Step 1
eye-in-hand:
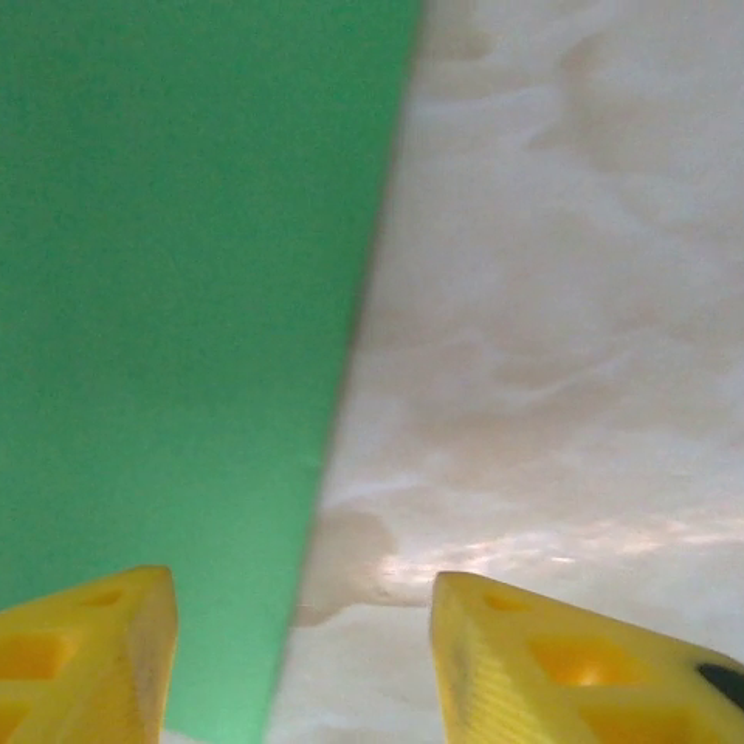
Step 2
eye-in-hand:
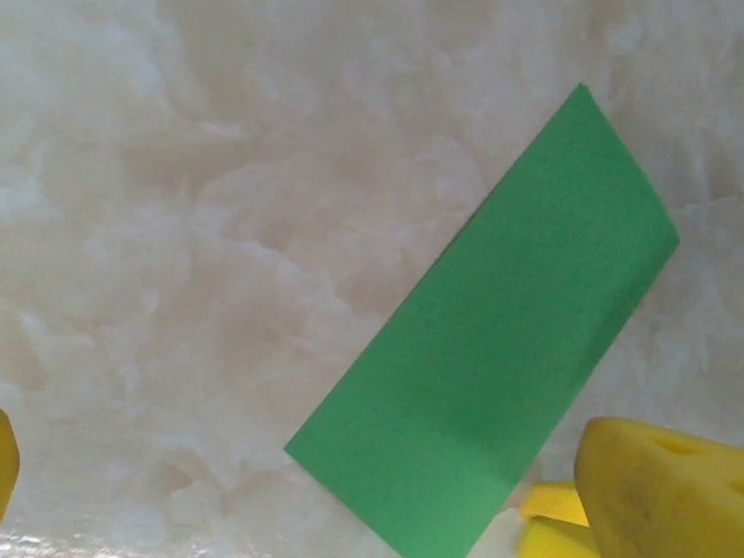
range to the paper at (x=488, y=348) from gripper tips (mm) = 156
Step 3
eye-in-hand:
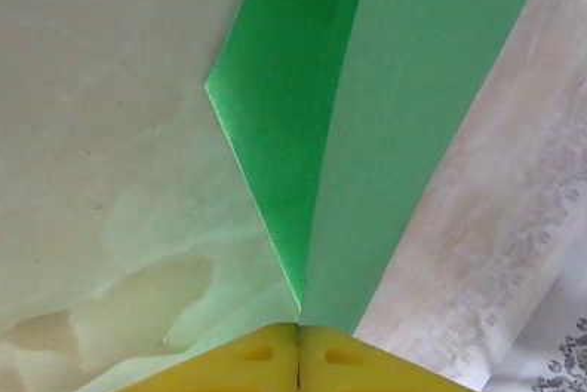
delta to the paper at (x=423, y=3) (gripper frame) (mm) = right 25, up 45, forward 49
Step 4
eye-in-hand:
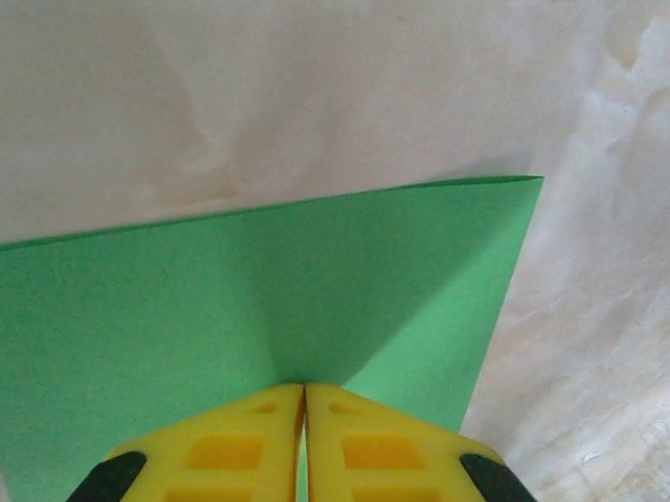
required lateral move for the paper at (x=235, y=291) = left
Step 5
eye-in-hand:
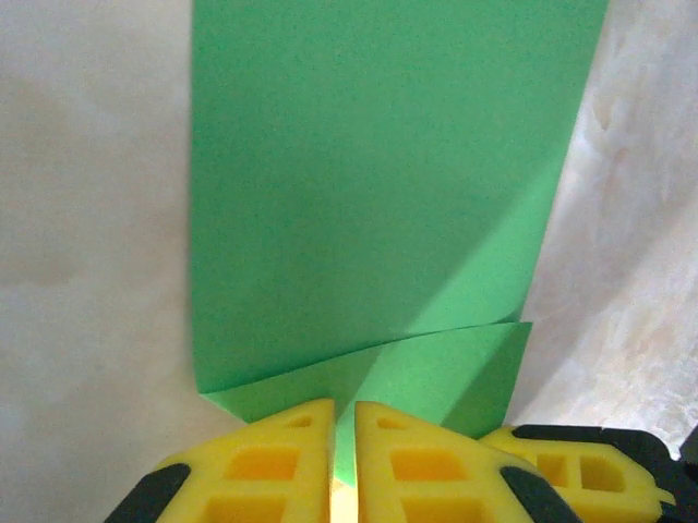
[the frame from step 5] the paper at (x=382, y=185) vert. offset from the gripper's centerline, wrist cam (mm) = up 49
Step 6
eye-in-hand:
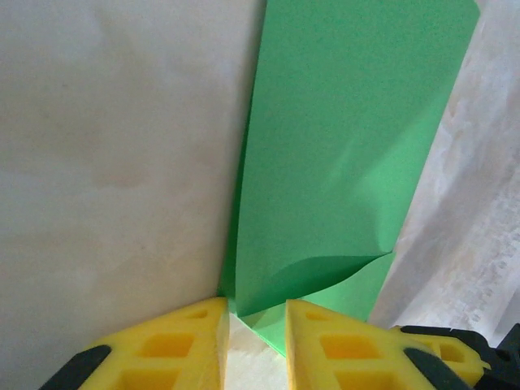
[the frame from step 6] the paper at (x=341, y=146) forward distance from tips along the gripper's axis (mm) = 28
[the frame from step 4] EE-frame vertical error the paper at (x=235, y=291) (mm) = up 32
